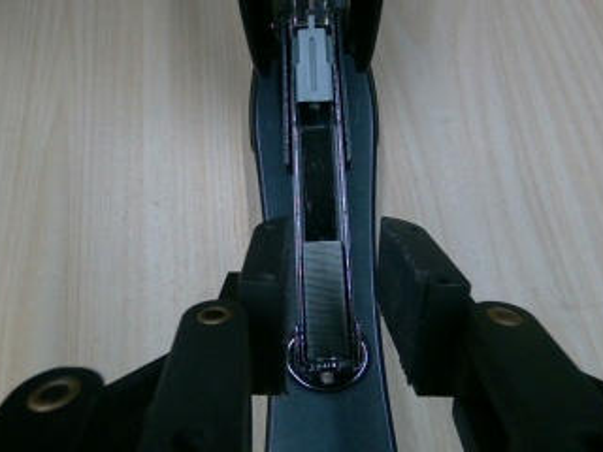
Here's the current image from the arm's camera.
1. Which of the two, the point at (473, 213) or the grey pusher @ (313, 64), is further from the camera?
point at (473, 213)
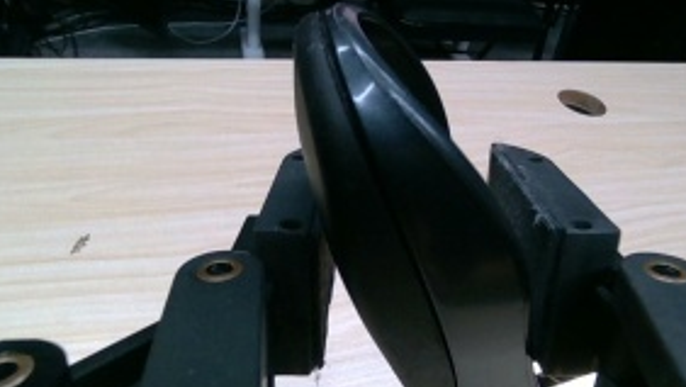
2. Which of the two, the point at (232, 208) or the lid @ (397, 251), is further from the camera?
point at (232, 208)
